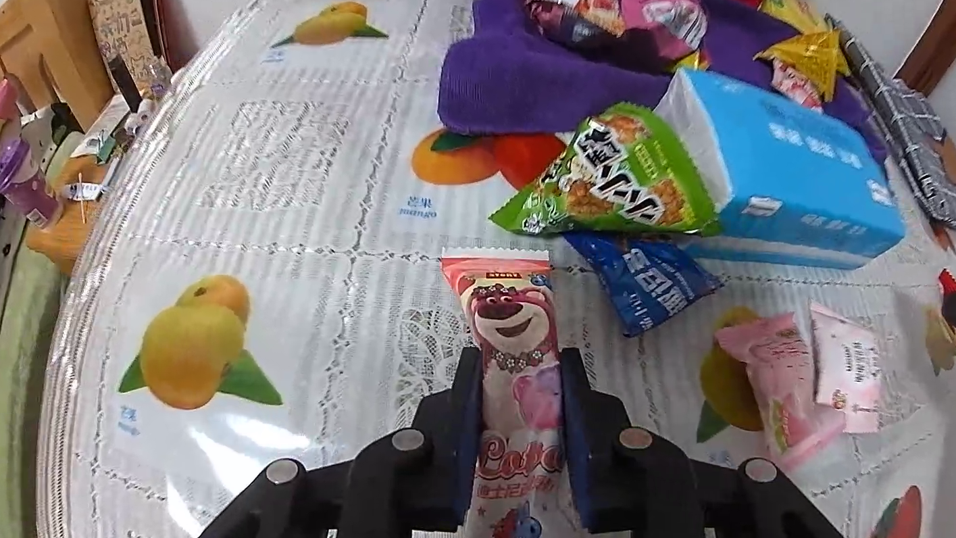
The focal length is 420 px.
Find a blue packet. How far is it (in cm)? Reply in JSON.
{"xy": [644, 283], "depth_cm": 16.1}
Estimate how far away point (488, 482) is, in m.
0.091
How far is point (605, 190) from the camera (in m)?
0.153
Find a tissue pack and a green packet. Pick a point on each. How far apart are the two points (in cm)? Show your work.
Tissue pack: at (790, 172), depth ~ 15.6 cm
Green packet: at (614, 178), depth ~ 15.1 cm
Difference across the image ~ 8.7 cm
Depth difference = 15.6 - 15.1 = 0.5 cm
Straight-line distance = sqrt(difference across the image**2 + depth difference**2) = sqrt(8.7**2 + 0.5**2) = 8.7 cm
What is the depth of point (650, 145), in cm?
14.7
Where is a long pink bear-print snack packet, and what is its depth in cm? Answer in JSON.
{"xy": [516, 395], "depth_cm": 10.3}
